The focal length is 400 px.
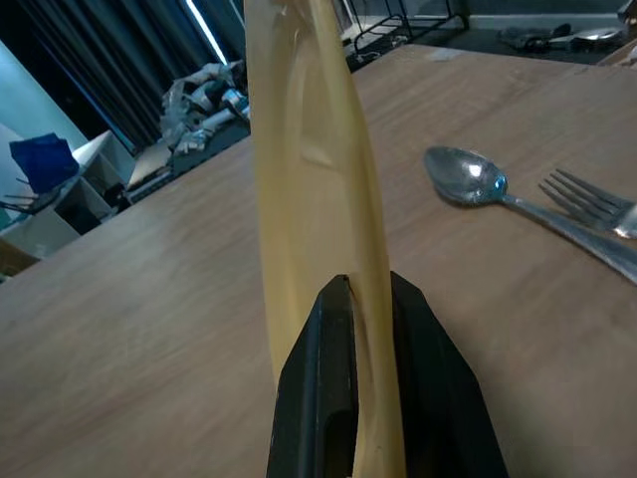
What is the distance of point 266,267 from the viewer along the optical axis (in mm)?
199

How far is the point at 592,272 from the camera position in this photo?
0.155m

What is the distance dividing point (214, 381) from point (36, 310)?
1.046 ft

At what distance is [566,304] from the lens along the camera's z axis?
0.151 m

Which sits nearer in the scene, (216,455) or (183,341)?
(216,455)

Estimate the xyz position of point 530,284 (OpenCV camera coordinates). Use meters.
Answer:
(0.086, 0.020, 0.164)

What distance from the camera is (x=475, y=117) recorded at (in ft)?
0.926

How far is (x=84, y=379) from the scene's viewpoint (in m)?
0.272

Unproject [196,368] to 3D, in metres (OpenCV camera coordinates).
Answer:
(-0.068, 0.075, 0.225)

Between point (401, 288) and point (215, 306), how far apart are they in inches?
7.93

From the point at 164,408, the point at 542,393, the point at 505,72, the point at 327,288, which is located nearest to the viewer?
the point at 327,288

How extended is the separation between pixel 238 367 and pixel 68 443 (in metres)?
0.114

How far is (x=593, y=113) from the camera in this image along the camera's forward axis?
0.223 metres

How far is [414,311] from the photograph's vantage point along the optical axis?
0.079 meters

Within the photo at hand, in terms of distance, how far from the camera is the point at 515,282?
0.168m

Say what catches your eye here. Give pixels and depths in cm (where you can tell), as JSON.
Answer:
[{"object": "fork", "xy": [587, 204], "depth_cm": 17.8}, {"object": "plate", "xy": [300, 169]}, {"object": "metal spoon", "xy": [468, 181], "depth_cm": 22.5}]

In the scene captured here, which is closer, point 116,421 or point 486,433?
point 486,433

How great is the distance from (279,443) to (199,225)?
13.48 inches
